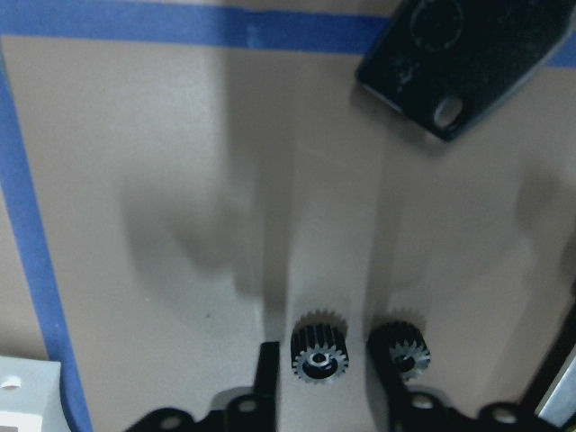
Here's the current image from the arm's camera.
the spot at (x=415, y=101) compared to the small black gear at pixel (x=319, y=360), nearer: The spot at (x=415, y=101).
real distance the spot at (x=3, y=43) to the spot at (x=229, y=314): 0.11 m.
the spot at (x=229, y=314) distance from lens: 0.16 m.
